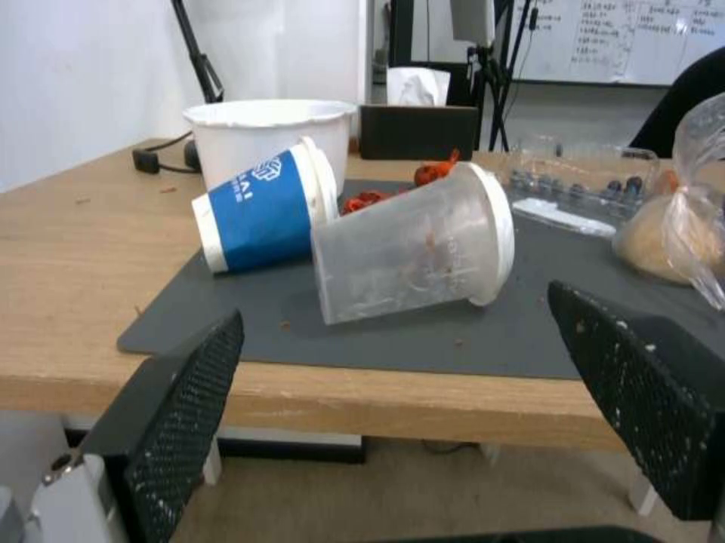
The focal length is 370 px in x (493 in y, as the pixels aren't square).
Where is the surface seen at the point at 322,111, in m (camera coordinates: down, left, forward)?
(-0.194, 0.061, 0.580)

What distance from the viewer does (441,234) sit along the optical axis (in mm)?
268

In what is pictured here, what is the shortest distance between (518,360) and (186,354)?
0.231 m

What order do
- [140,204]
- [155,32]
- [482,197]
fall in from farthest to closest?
1. [155,32]
2. [140,204]
3. [482,197]

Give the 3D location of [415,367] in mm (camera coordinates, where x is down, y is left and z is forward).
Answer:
(48, -38, 254)

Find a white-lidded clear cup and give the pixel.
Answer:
[411, 246]

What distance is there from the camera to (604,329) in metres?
0.091

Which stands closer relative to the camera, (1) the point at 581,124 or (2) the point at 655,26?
(2) the point at 655,26

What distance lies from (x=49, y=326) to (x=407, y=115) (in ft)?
1.942

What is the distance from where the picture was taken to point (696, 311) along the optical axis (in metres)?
0.307

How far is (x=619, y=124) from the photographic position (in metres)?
2.553

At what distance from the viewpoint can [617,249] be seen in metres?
0.390

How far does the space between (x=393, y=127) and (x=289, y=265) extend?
1.372ft

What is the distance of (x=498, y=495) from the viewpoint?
44.23 inches

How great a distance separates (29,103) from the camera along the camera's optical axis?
0.829 m

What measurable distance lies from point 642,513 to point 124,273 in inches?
55.08

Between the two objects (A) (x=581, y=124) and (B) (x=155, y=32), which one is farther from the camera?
(A) (x=581, y=124)

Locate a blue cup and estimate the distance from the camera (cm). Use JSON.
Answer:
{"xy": [264, 204], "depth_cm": 33.3}

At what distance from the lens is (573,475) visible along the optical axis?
46.59 inches
